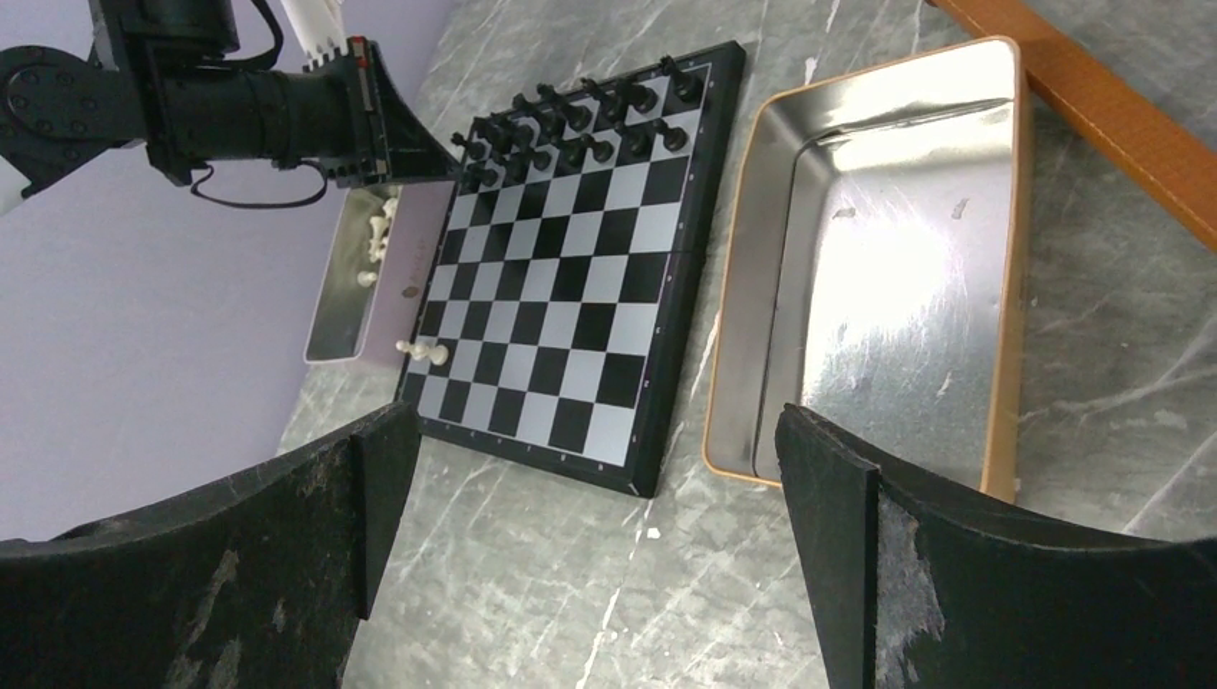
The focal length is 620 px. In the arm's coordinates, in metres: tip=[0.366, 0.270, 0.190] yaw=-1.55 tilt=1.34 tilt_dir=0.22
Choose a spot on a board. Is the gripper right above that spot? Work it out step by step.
Board: pixel (556, 312)
Where the gripper would land: (862, 505)
Offset right in the image: about -0.180 m
Offset up in the image: about 0.142 m
Image right, in the arm's axes = (cos(yaw), sin(yaw)) = (cos(-1.55), sin(-1.55)) = (0.021, -1.000)
Image up, in the arm's axes = (-sin(yaw), cos(yaw)) = (1.000, 0.021)
Move = offset right * image right + offset up * image up = -0.180 * (0.021, -1.000) + 0.142 * (1.000, 0.021) = (0.138, 0.183) m
Goal = tip + move = (0.366, 0.270) + (0.138, 0.183) = (0.504, 0.453) m
Length of the move = sqrt(0.138^2 + 0.183^2) = 0.229 m
Lined up (within 0.02 m)? 0.229 >= 0.02, so no
